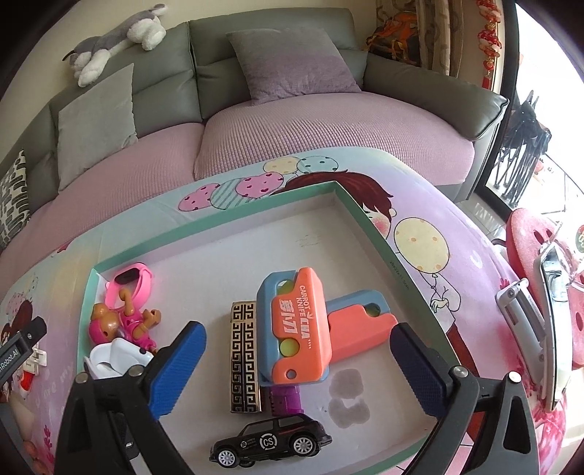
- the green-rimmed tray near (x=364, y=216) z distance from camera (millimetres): 186
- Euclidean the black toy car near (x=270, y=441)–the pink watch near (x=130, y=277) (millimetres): 198
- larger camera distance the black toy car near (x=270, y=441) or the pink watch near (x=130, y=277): pink watch
